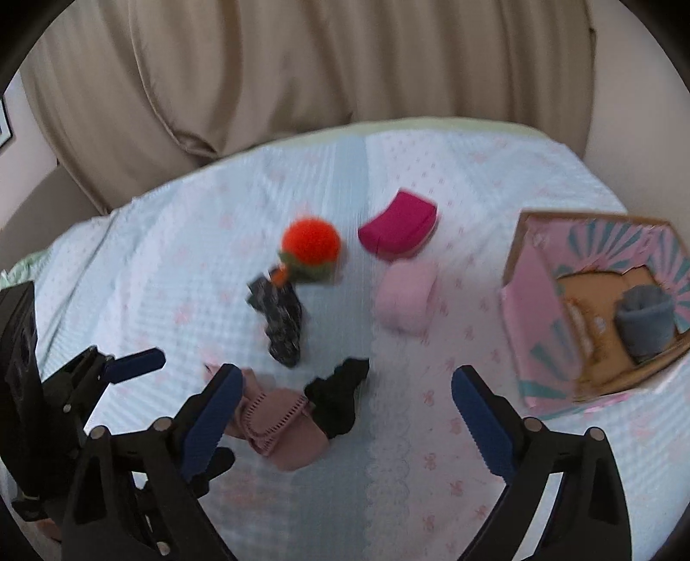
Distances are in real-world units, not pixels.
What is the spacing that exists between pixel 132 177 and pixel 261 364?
1.007m

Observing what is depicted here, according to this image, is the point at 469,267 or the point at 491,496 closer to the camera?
the point at 491,496

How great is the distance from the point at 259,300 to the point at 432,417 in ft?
0.706

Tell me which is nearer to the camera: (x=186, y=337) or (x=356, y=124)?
(x=186, y=337)

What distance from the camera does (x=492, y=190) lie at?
36.1cm

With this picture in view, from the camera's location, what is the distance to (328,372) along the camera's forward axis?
25.4 centimetres

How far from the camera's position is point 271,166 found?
0.547 m

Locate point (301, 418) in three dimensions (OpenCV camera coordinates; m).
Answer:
(-0.037, 0.109, 0.210)

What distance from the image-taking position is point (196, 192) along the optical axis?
0.587m

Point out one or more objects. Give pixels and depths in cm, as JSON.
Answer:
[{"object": "orange pompom", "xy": [311, 248], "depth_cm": 30.2}, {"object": "black scrunchie", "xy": [339, 398], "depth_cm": 20.8}, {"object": "pale pink roll", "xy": [408, 296], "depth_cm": 24.3}, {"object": "dusty pink cloth", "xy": [280, 427], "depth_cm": 20.2}, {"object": "pink cardboard box", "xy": [530, 311], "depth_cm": 19.0}, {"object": "dark speckled roll", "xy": [280, 319], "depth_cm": 26.8}]

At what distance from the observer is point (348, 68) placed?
547 millimetres

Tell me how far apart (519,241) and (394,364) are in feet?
0.551

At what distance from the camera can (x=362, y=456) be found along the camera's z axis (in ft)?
0.652

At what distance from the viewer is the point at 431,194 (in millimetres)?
379

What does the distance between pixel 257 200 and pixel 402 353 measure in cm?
39.2

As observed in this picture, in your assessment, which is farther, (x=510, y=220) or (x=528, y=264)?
(x=510, y=220)

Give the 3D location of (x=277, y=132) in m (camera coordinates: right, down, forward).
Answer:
(-0.200, -0.477, 0.668)

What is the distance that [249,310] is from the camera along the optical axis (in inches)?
12.49
